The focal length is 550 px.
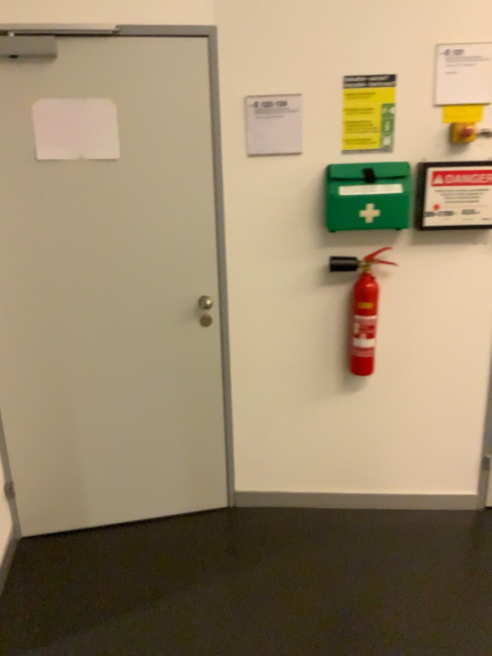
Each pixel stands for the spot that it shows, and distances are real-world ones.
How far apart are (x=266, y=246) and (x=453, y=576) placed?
58.9 inches

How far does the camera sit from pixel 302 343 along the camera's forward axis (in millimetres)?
2398

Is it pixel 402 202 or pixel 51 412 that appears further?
pixel 51 412

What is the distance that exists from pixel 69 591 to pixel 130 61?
2027 mm

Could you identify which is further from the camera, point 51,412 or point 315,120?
point 51,412

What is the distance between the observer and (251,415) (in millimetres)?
2523

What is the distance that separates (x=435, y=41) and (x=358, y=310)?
1025mm

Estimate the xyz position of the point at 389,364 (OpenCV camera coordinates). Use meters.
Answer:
(0.62, 0.19, 2.38)

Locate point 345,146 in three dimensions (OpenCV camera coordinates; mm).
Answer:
(393, -680, 2150)

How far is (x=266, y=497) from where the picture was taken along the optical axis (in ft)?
8.55

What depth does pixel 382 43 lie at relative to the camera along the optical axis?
203cm

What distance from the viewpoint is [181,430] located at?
2510 mm

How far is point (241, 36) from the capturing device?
2.05m

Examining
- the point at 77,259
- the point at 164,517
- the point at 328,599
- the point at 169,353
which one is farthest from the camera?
the point at 164,517

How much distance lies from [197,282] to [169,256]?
0.52ft

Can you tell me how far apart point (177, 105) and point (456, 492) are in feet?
6.81

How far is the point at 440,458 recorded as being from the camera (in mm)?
2492

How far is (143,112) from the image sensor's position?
2.13 m

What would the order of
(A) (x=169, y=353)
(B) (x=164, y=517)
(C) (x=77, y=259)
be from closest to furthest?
(C) (x=77, y=259), (A) (x=169, y=353), (B) (x=164, y=517)

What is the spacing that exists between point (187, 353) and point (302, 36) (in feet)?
4.38

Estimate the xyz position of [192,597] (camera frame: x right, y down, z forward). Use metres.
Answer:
(-0.20, 1.03, 2.06)

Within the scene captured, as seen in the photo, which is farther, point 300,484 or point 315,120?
point 300,484

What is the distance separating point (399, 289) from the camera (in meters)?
2.29
